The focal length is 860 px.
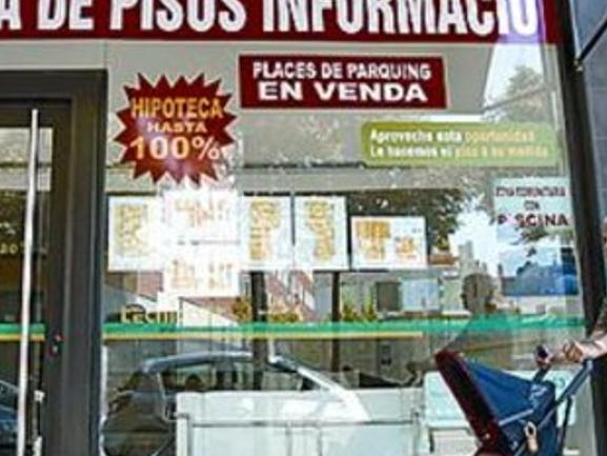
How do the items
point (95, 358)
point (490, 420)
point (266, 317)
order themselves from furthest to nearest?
1. point (266, 317)
2. point (95, 358)
3. point (490, 420)

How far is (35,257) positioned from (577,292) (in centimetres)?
269

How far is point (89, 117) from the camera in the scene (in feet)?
14.1

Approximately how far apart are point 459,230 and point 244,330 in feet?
4.65

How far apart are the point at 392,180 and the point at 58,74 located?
2039mm

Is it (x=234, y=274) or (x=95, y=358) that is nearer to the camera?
(x=95, y=358)

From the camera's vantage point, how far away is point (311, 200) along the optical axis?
543 cm

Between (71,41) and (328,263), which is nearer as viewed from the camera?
(71,41)

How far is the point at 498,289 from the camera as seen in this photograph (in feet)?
15.8

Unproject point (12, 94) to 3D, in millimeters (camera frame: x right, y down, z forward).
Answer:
(-1442, -661, 4279)

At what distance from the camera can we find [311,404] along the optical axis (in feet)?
15.1

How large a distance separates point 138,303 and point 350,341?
119 centimetres

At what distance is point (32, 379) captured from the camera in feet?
13.3

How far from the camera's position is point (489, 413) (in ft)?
9.58

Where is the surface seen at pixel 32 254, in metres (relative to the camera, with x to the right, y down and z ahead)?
(-1.32, 0.13, 4.19)

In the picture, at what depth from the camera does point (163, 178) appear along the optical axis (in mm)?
4909

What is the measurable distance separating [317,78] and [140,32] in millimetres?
1023

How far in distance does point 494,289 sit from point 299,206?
51.1 inches

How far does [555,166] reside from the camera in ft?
14.8

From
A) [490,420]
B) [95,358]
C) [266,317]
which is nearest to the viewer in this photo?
[490,420]

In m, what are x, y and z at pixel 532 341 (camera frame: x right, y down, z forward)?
(1.21, 0.60, 4.55)

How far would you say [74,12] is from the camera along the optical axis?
14.1 feet
